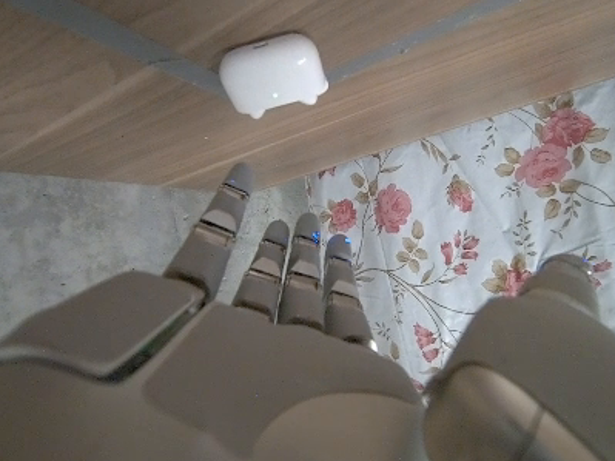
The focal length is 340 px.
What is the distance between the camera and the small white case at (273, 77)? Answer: around 19.3 cm
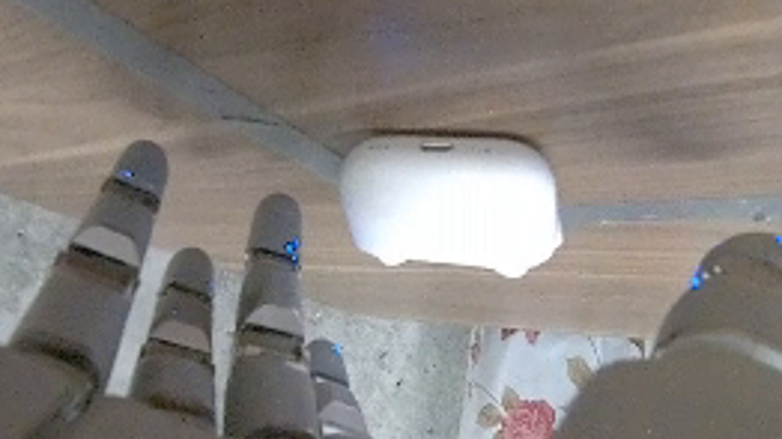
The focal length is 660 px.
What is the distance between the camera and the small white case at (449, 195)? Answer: around 16.9 cm
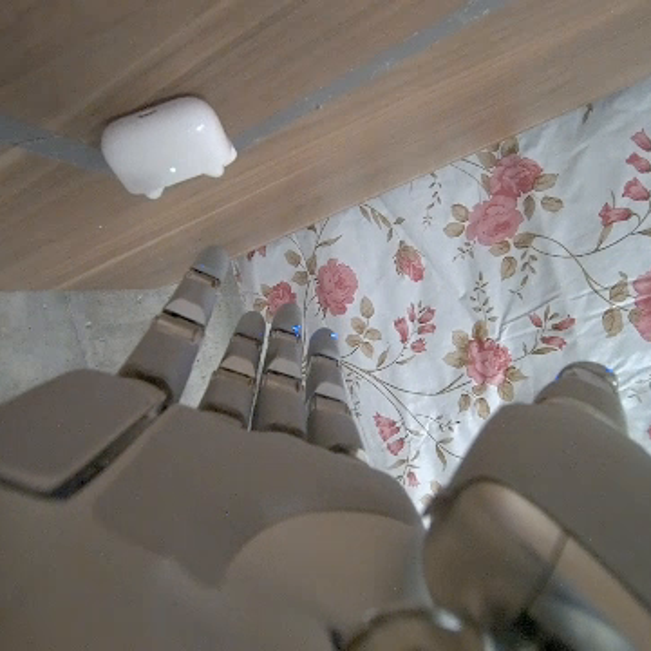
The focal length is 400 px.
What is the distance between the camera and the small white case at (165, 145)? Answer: around 19.4 cm
